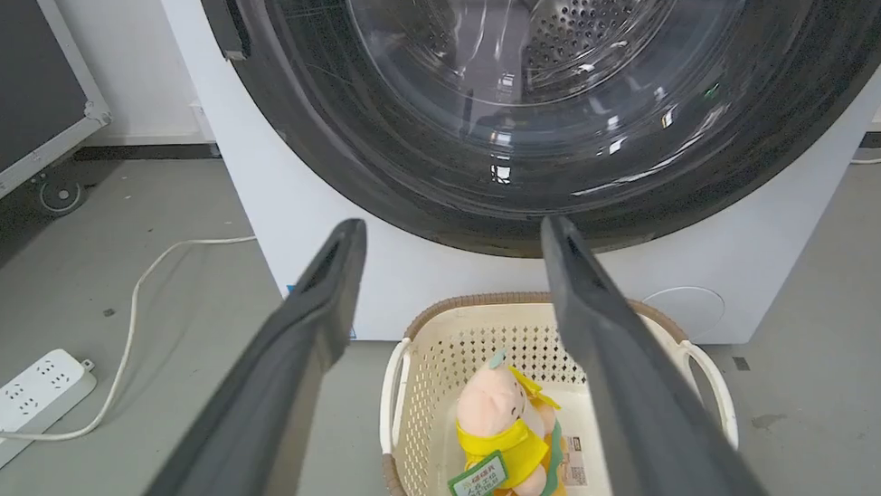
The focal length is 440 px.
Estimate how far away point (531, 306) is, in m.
0.500
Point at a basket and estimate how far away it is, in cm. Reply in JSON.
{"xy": [452, 306], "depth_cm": 49.3}
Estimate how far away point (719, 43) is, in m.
0.351
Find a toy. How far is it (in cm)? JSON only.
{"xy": [497, 424], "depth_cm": 39.4}
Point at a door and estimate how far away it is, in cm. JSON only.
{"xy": [325, 116], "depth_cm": 36.3}
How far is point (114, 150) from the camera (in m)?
1.108
